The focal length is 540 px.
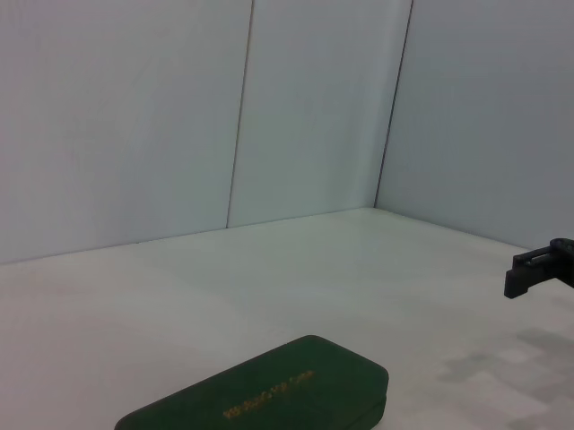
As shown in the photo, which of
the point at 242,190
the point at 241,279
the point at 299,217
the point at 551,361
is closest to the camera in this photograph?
the point at 551,361

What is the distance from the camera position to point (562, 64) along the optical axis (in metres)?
0.78

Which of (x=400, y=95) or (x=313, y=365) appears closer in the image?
(x=313, y=365)

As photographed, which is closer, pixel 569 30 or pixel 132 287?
pixel 132 287

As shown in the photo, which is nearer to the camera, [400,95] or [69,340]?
[69,340]

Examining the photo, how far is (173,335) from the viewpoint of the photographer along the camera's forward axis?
0.41 meters

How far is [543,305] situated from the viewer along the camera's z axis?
0.60 meters

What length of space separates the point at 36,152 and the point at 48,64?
7.7 cm

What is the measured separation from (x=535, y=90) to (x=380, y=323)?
51.4 cm

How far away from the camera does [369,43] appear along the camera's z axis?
2.713 feet

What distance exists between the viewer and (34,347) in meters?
0.37

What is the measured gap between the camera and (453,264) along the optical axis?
70.1cm

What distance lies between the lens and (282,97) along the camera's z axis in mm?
708

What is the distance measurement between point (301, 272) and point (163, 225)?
0.17m

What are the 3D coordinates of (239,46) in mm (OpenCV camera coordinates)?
(-47, -197, 627)

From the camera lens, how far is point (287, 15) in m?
0.67

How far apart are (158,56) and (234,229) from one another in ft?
0.80

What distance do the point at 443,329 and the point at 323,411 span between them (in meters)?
0.21

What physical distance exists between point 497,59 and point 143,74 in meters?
0.56

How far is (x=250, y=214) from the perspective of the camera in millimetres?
729

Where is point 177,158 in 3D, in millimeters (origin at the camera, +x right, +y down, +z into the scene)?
(-115, -66, 603)

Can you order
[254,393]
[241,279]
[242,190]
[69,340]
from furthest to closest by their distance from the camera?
[242,190], [241,279], [69,340], [254,393]

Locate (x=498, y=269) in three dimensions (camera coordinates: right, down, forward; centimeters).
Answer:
(28.0, 6.7, 71.2)
